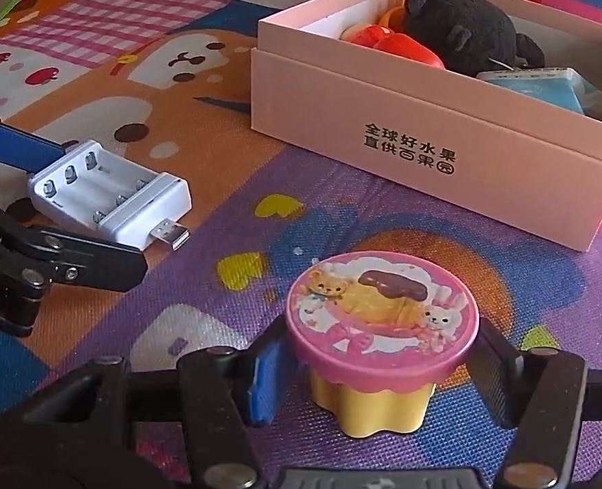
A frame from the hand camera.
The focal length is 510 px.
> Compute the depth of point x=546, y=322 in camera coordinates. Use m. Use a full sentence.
Point x=546, y=322 is at a depth of 0.192 m.
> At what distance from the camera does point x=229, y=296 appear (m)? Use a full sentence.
Point x=229, y=296 is at a depth of 0.203 m.
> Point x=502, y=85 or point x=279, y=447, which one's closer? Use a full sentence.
For point x=279, y=447 versus point x=502, y=85, closer to the camera is point x=279, y=447.
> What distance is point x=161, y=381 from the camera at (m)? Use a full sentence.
Point x=161, y=381 has a depth from the camera of 0.094 m.
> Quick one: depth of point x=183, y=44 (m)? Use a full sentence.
From the lens, point x=183, y=44 is about 0.402 m away.
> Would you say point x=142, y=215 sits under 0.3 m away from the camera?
yes
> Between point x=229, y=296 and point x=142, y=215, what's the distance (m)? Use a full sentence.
distance from point x=229, y=296 to point x=142, y=215 is roughly 0.053 m
